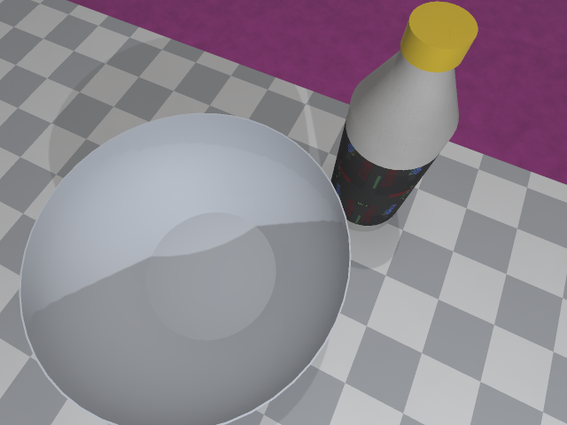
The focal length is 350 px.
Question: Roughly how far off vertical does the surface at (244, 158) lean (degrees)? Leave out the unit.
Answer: 32

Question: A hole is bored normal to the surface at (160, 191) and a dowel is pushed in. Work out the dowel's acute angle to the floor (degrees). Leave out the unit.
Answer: 44

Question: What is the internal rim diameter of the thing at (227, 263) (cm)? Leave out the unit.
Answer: 20.4

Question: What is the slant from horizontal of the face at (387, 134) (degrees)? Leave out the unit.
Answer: 63

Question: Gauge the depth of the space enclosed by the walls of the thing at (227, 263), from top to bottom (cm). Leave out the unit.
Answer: 7.5

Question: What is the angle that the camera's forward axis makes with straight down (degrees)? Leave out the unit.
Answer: 23

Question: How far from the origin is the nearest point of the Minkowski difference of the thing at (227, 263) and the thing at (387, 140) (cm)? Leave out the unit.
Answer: 1.5

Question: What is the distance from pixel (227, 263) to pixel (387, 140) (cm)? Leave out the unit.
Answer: 16.7

